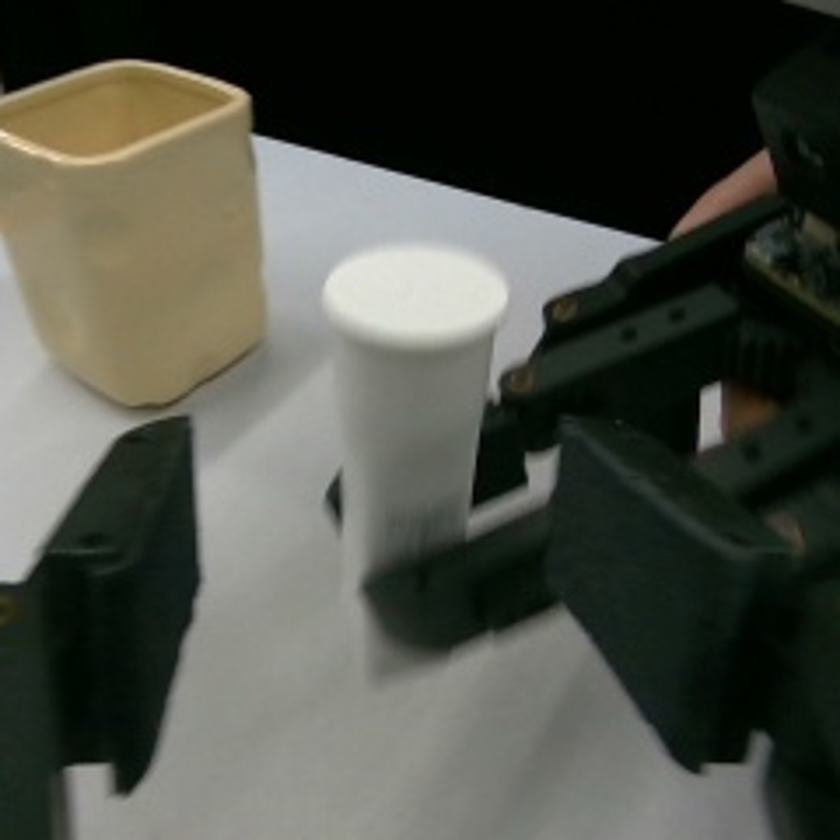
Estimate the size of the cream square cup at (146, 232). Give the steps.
Real size: about 13.6 cm
Endpoints: (92, 69), (198, 388)
Apparent size = sqrt((198 - 92)^2 + (388 - 69)^2) = 336 px
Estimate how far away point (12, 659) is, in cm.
6.3
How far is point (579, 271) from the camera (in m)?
0.391
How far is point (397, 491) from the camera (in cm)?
13.5
